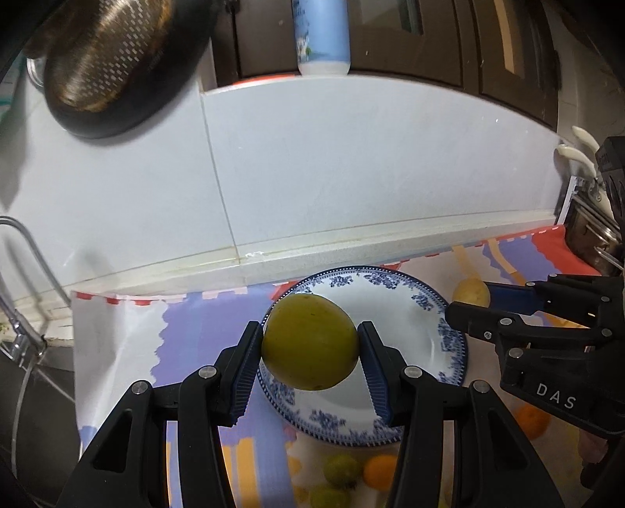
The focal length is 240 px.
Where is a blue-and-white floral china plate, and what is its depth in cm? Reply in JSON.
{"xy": [406, 311], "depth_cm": 25.7}
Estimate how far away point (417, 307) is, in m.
0.255
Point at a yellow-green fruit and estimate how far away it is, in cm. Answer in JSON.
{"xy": [311, 339], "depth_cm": 9.0}
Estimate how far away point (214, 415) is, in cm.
6.0
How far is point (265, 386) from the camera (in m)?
0.193
